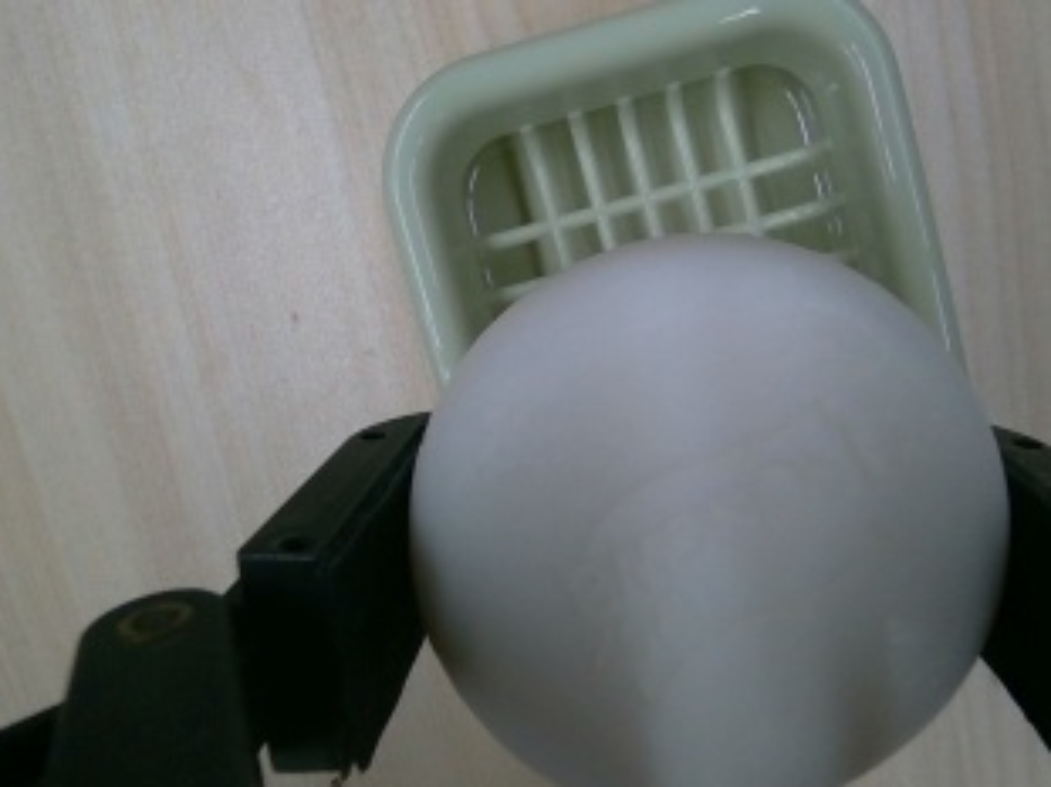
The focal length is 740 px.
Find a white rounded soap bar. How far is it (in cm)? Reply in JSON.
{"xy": [711, 501], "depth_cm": 6.5}
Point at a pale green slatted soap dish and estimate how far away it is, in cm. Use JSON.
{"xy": [697, 116], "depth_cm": 13.2}
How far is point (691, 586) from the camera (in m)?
0.07
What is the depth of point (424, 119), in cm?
11.4
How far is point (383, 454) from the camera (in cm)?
8.0
